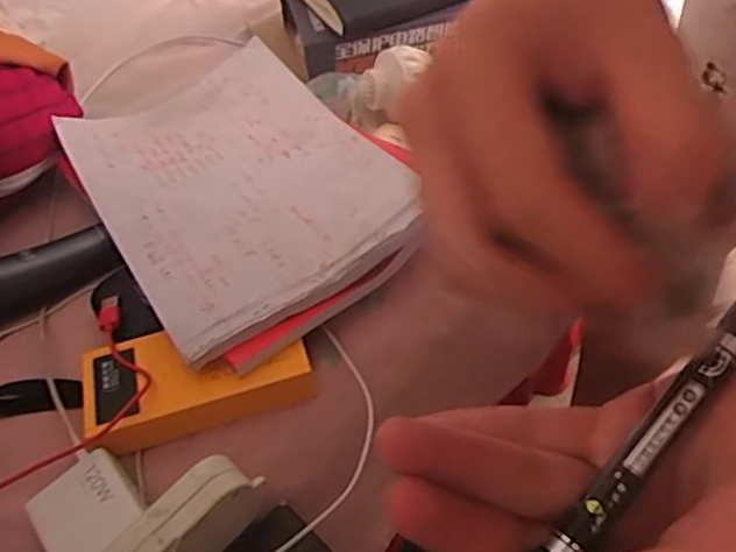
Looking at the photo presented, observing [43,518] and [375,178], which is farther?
[375,178]

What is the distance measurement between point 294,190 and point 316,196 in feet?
0.070

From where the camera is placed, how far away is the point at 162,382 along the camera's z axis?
1.536ft

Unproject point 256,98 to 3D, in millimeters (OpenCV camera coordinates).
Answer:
(-99, -158, 640)

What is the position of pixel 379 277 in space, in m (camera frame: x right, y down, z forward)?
(0.008, 0.001, 0.503)

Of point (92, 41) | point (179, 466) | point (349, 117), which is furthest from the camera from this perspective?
point (92, 41)

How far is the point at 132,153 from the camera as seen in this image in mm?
603

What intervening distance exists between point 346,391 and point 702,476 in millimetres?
323

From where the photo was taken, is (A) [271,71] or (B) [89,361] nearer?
(B) [89,361]

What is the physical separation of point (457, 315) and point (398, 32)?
29.1cm

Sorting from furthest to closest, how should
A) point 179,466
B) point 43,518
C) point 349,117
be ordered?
point 349,117 > point 179,466 > point 43,518

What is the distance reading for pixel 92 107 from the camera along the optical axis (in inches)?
28.13

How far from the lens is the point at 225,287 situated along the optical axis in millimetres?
484

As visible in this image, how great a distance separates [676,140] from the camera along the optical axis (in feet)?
0.572

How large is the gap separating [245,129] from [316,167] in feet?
0.286

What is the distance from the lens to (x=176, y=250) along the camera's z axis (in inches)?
20.35

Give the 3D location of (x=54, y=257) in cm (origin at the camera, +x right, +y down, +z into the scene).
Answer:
(-24.4, -1.4, 55.9)

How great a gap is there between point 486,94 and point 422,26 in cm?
53.8

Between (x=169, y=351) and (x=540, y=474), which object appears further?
(x=169, y=351)

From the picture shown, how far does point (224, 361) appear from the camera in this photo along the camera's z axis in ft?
1.538

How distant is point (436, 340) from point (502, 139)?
0.371m

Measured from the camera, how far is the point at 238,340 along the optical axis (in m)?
0.466

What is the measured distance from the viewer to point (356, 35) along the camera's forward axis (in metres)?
0.653
